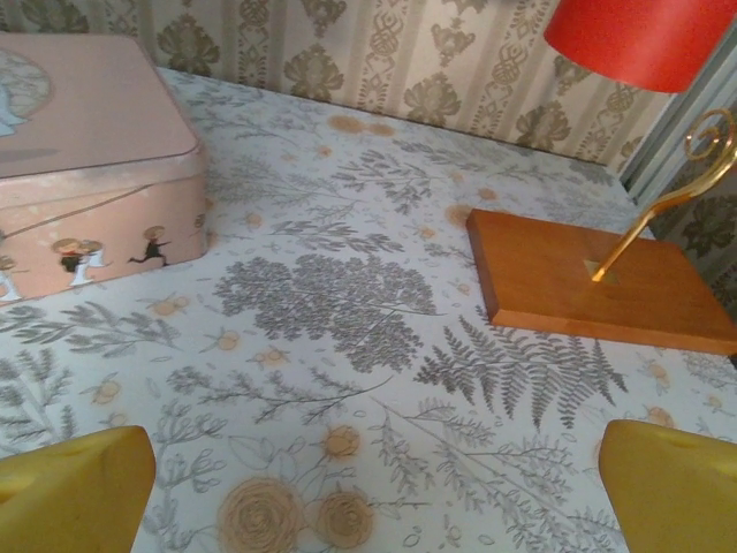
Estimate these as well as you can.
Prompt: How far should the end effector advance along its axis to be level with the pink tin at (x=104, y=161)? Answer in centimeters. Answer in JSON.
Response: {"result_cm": 17.3}

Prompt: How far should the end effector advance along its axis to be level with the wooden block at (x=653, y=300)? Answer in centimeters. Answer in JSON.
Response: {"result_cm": 25.3}

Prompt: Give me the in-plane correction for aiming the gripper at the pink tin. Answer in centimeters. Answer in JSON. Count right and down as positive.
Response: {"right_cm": -14.3, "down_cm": -2.6}

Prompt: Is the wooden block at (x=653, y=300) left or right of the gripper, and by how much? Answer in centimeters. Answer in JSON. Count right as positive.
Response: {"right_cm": 23.3}

